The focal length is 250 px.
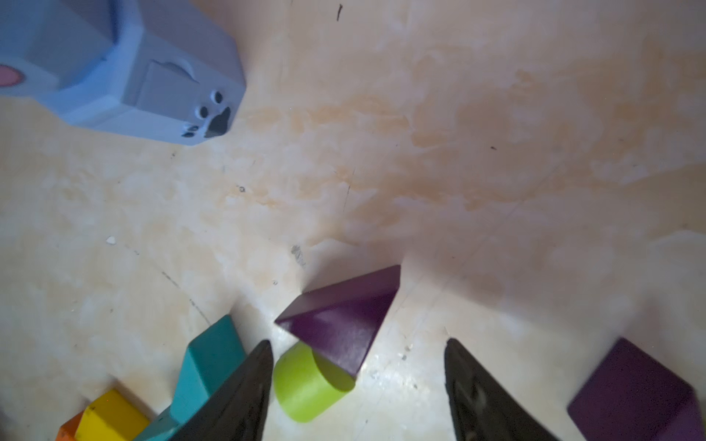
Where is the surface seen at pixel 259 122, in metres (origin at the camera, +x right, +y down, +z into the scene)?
(-0.050, -0.047, 0.130)

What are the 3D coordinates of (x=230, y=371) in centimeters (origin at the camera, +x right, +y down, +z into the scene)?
(-6.6, 7.7, 13.3)

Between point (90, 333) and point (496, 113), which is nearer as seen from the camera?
point (496, 113)

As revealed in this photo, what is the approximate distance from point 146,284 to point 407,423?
0.17m

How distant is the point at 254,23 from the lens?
0.412 feet

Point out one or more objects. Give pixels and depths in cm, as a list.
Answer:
- purple triangle [339,316]: 10.2 cm

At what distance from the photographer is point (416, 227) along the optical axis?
12.1 cm

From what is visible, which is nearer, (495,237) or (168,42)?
(168,42)

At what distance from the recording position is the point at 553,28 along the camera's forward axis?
10.3 centimetres

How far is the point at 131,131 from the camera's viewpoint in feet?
0.35

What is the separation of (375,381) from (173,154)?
16.4cm

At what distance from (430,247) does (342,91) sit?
0.08 meters

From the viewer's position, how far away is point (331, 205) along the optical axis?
128 mm

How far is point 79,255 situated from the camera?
16.3 centimetres

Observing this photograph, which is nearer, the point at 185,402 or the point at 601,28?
the point at 601,28

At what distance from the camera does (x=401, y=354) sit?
12.9 cm

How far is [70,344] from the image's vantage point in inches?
6.81

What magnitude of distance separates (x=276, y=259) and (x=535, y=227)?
0.13 metres
